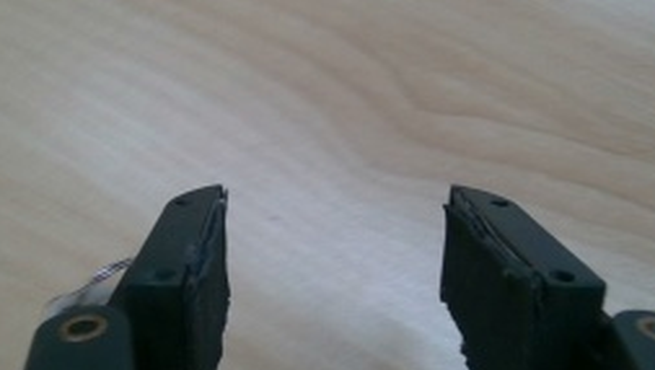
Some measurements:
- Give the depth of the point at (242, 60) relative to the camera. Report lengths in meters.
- 0.185 m.
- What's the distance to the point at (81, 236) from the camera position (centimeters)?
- 16.1 cm.
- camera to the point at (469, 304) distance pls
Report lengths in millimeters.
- 93 mm.
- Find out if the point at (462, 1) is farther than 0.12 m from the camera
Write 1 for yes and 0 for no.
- 1
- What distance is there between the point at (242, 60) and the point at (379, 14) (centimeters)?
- 4.9 cm.
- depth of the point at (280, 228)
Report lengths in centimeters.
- 16.1 cm.
